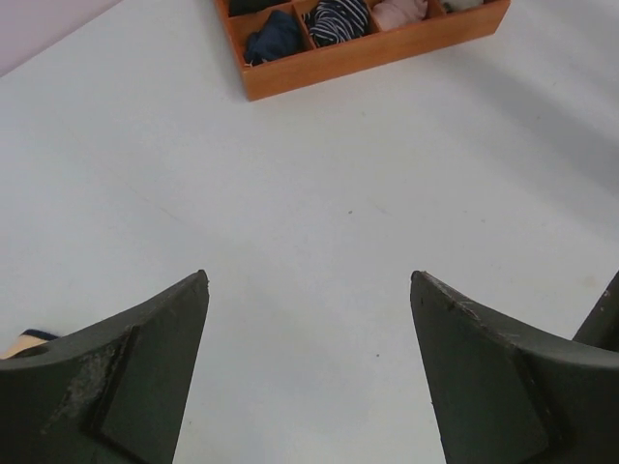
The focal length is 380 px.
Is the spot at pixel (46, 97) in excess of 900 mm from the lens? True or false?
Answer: false
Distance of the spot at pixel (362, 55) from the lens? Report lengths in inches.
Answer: 18.0 in
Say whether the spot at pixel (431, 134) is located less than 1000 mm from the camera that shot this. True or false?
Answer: true
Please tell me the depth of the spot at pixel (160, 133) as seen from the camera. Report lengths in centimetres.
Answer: 44.9 cm
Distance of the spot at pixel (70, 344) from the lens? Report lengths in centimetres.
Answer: 7.9 cm
